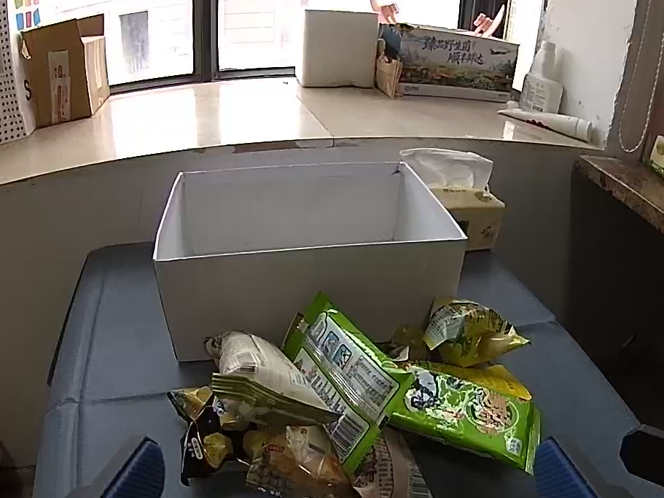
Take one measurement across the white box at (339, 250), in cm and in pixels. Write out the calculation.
Actual span: about 28.2 cm
Edge pixels: (155, 269), (465, 238)
Span in pixels = sqrt((465 - 155)^2 + (269 - 238)^2) = 312 px
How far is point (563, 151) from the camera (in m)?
0.723
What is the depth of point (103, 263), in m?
0.557
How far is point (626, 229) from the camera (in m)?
0.899
